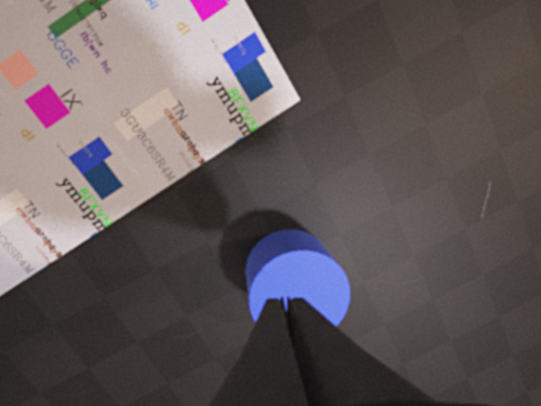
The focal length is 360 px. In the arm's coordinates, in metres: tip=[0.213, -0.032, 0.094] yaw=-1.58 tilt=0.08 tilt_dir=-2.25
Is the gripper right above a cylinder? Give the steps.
Cylinder: pixel (296, 274)
Going straight down, the gripper lands at: (274, 280)
Gap right in the image ≈ 0.009 m
Gap up in the image ≈ 0.002 m
Image right, in the arm's axes = (cos(yaw), sin(yaw)) = (cos(-1.58), sin(-1.58)) = (-0.009, -1.000)
Image up, in the arm's axes = (-sin(yaw), cos(yaw)) = (1.000, -0.009)
Move = gap right × image right + gap up × image up = 0.009 × (-0.009, -1.000) + 0.002 × (1.000, -0.009) = (0.002, -0.009) m
Goal = tip + move = (0.213, -0.032) + (0.002, -0.009) = (0.215, -0.041) m
Distance to move = √(0.002² + (-0.009)²) = 0.009 m
Lined up (within 0.02 m)? 0.009 < 0.02, so yes
